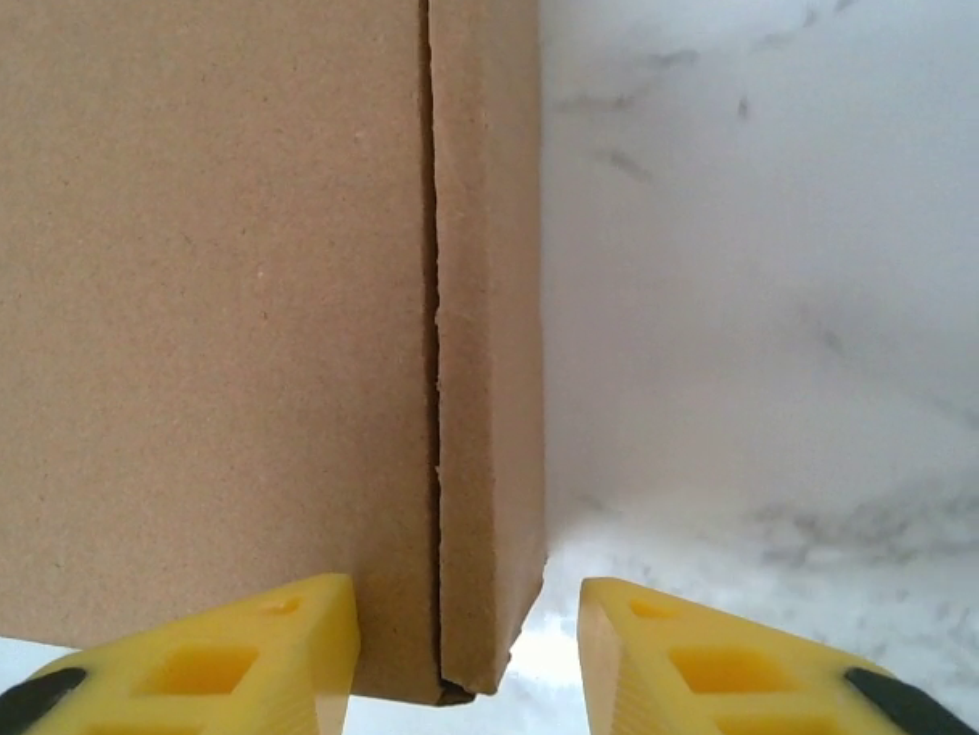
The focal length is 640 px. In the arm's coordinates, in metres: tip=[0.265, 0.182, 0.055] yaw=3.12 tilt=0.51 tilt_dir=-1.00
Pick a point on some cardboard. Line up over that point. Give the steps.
Cardboard: pixel (247, 363)
Going straight down, the gripper lands at: (469, 604)
Gap right in the image: about -0.040 m
Gap up in the image: about 0.035 m
Image right, in the arm's axes = (cos(yaw), sin(yaw)) = (cos(3.12), sin(3.12)) = (-1.000, 0.022)
Image up, in the arm's axes = (-sin(yaw), cos(yaw)) = (-0.022, -1.000)
Move = gap right * image right + gap up * image up = -0.040 * (-1.000, 0.022) + 0.035 * (-0.022, -1.000) = (0.039, -0.036) m
Target = tip + move = (0.265, 0.182) + (0.039, -0.036) = (0.304, 0.146) m
Distance to move = sqrt(0.039^2 + (-0.036)^2) = 0.053 m
Lined up before moving (within 0.02 m)? 0.053 >= 0.02, so no
